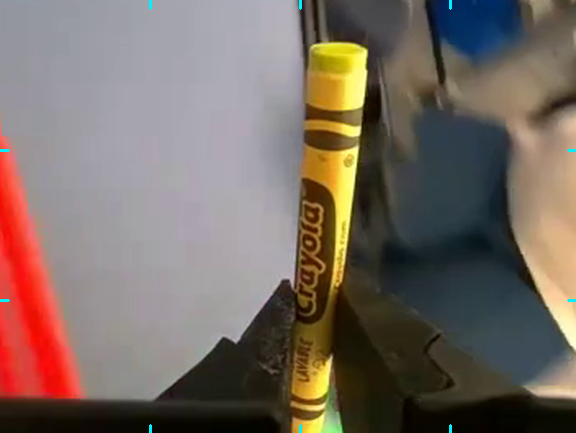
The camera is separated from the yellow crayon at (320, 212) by 8 cm.
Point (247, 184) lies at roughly 28 cm from the camera.
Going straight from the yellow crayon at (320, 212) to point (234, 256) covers 18 cm.
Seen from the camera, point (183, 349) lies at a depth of 23 cm.
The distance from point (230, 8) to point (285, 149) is 9 cm.
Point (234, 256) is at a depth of 26 cm.
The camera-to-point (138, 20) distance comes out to 26 cm.
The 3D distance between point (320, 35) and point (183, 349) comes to 23 cm.
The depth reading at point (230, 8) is 30 cm.
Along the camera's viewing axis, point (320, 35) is 36 cm out.
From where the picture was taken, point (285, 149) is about 31 cm away.
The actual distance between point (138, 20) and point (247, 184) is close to 10 cm.
